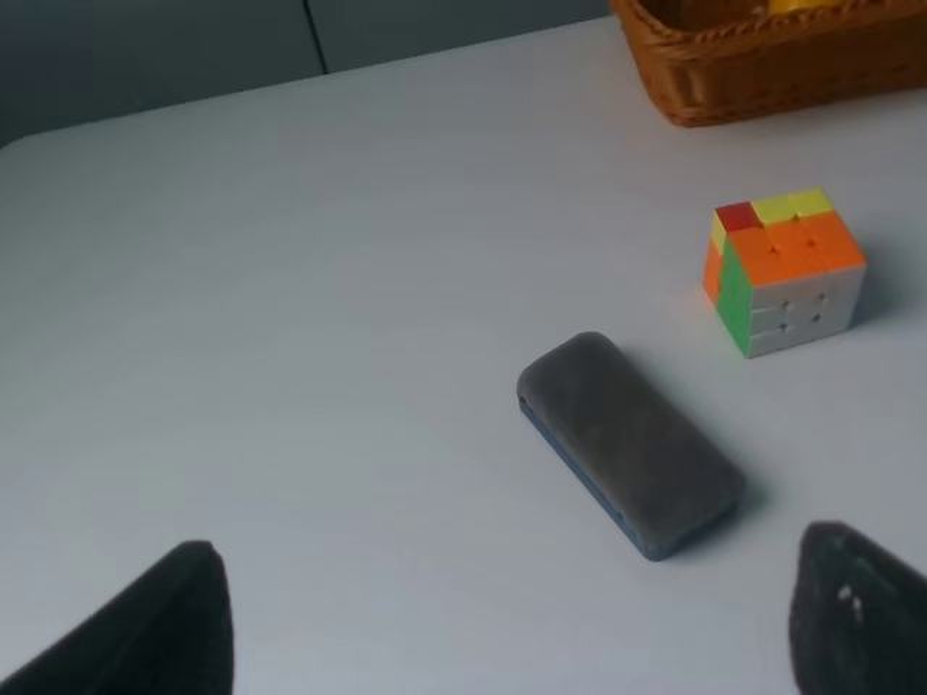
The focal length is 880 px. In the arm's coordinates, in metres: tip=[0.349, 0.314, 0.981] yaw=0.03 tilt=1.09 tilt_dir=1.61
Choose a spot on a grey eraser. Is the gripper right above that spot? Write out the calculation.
Grey eraser: pixel (630, 442)
Going straight down, the gripper lands: below the picture
Offset right in the picture ≈ 0.068 m
Offset up in the picture ≈ 0.168 m
Picture right, in the arm's axes = (cos(yaw), sin(yaw)) = (cos(0.03), sin(0.03)) = (1.000, 0.030)
Picture up, in the arm's axes = (-sin(yaw), cos(yaw)) = (-0.030, 1.000)
Move = offset right × picture right + offset up × picture up = 0.068 × (1.000, 0.030) + 0.168 × (-0.030, 1.000) = (0.063, 0.170) m
Goal = tip + move = (0.349, 0.314) + (0.063, 0.170) = (0.412, 0.484) m
Distance to move = √(0.063² + 0.170²) = 0.181 m
Lined up (within 0.02 m)? 0.181 ≥ 0.02, so no
